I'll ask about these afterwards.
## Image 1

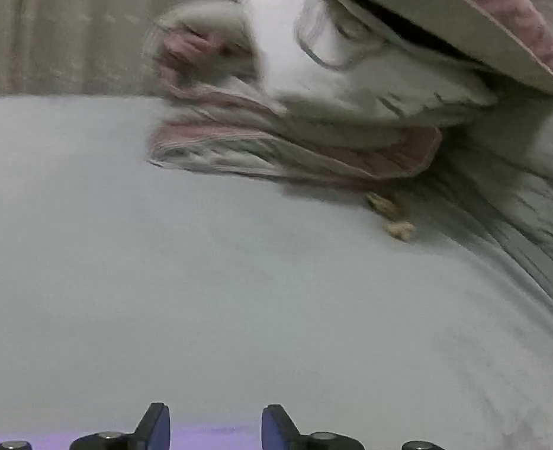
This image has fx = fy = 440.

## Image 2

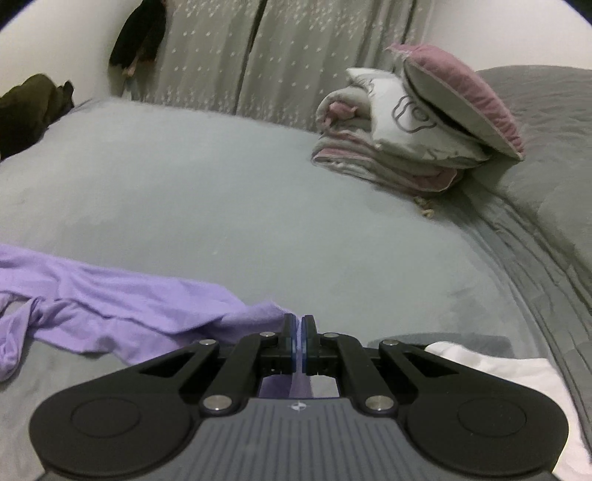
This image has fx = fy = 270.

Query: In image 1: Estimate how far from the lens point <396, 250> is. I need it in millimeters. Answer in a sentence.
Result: It's roughly 537 mm from the lens.
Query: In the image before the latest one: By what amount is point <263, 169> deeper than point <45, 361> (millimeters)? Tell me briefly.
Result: by 431 mm
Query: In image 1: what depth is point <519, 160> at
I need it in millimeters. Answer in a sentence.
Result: Point <519, 160> sits about 578 mm away.
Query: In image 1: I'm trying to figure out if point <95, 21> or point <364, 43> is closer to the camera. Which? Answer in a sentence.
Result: Point <364, 43> is closer.
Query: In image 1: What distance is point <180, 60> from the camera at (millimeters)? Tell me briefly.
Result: Around 677 mm.
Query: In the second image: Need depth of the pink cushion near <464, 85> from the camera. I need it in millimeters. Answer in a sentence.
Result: The camera is 475 mm from the pink cushion near <464, 85>.
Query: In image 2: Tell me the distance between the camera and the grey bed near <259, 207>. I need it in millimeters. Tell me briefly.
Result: Roughly 492 mm from the viewpoint.
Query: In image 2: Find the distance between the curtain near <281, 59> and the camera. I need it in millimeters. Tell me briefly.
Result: Estimated at 1882 mm.
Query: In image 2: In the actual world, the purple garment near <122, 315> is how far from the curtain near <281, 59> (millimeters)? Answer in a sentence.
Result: My estimate is 2374 mm.
